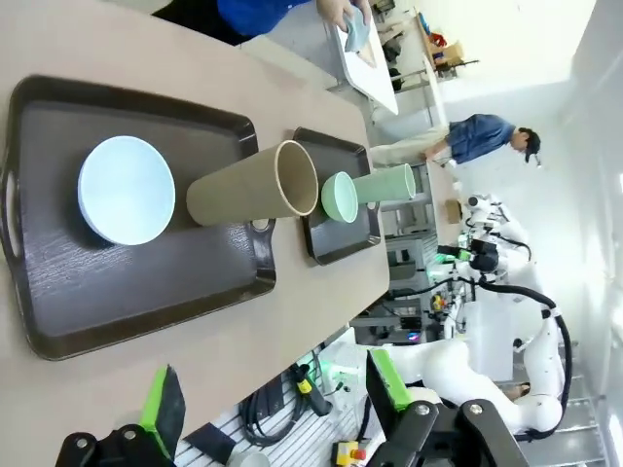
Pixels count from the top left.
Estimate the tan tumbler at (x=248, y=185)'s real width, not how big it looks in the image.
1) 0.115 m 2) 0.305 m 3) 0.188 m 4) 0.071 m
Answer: 4) 0.071 m
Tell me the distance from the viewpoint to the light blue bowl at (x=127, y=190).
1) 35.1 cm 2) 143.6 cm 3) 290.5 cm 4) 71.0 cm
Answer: 1) 35.1 cm
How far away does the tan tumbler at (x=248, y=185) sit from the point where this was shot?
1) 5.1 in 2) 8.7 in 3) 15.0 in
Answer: 3) 15.0 in
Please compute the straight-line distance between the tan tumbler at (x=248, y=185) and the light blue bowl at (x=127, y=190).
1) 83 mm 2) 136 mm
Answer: 2) 136 mm
